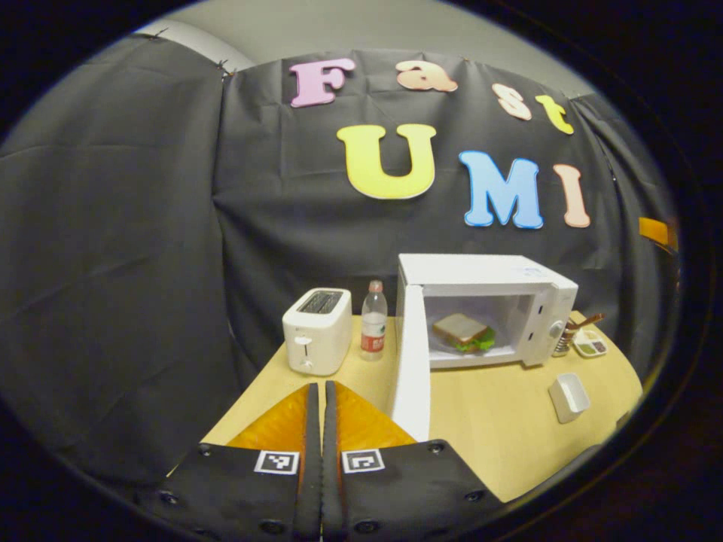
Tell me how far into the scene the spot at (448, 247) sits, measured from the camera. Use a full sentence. Measured from the camera, the spot at (448, 247) is 81.1cm away.
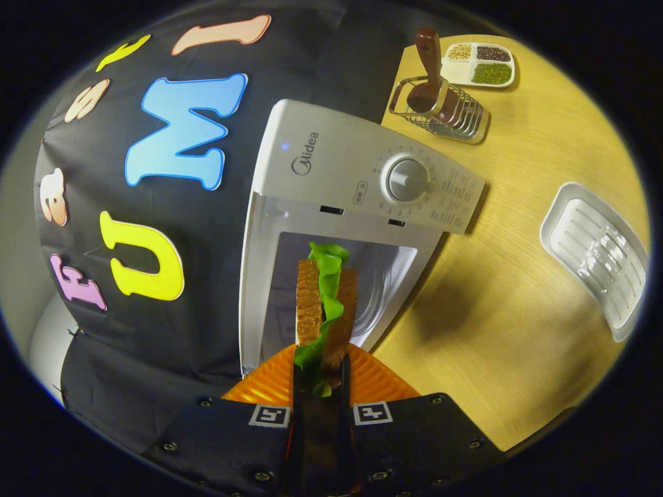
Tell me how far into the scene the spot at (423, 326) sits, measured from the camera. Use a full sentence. Measured from the camera, the spot at (423, 326) is 29.7cm away.
